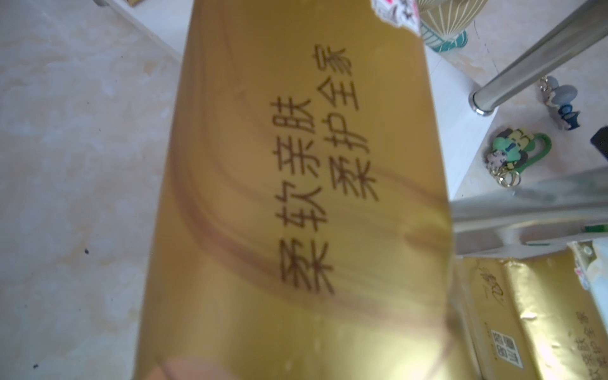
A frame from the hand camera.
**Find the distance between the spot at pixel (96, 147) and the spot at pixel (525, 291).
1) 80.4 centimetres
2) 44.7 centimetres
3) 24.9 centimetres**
2)

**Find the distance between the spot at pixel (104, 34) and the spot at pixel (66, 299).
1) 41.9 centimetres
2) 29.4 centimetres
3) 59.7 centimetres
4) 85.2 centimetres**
2)

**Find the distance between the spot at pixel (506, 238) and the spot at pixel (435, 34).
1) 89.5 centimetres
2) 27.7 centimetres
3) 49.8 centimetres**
2)

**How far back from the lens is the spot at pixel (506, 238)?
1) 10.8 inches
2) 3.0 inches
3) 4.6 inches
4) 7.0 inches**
1)

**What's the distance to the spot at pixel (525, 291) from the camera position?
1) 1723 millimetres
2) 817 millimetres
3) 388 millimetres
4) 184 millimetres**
4)

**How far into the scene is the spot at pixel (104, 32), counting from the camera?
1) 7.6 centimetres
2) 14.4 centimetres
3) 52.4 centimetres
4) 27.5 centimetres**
4)

